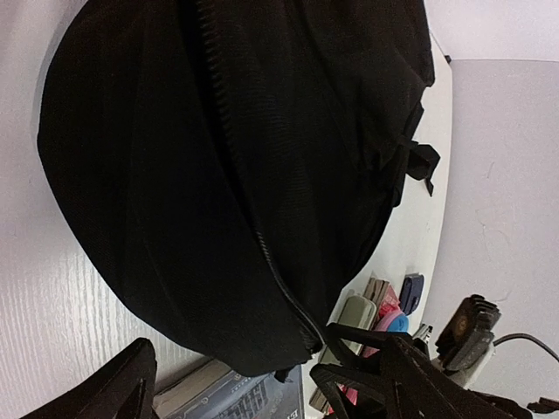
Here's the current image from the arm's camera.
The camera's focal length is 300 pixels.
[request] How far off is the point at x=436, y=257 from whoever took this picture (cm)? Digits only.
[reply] 70.4
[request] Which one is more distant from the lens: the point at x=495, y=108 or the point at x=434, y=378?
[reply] point at x=495, y=108
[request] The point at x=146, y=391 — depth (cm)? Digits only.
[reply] 8.1
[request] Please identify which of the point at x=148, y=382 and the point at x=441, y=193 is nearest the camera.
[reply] point at x=148, y=382
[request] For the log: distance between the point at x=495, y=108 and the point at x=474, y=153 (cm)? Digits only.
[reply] 13.6
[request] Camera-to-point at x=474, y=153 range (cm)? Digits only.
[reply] 63.7
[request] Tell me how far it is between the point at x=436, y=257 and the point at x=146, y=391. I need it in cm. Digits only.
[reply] 79.1
